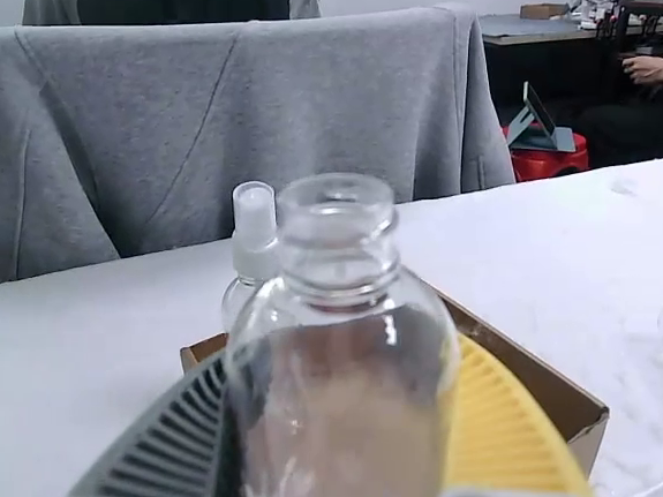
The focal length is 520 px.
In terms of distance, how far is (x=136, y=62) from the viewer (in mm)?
398

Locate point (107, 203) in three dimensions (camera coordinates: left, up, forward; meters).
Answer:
(0.195, 0.039, 0.454)

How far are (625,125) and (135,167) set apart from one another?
114.3 centimetres

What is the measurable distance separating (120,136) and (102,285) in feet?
0.414

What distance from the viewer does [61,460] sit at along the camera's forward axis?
29.0cm

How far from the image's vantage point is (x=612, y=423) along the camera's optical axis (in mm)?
296

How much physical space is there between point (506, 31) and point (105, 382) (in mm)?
1443

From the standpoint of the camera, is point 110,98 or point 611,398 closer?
point 611,398

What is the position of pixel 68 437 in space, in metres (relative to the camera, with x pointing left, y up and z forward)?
(0.152, -0.110, 0.304)

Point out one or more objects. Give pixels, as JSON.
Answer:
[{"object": "cardboard box", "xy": [534, 384]}, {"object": "clear uncapped bottle", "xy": [340, 379]}]

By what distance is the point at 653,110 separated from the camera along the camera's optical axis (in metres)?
1.228

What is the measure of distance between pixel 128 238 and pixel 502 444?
44.5cm

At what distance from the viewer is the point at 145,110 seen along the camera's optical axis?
1.364ft

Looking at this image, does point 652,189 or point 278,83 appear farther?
point 652,189

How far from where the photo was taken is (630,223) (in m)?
0.490

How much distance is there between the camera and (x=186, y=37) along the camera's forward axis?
39.6 cm

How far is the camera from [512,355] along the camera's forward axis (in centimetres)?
28.4

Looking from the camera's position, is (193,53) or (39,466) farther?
(193,53)
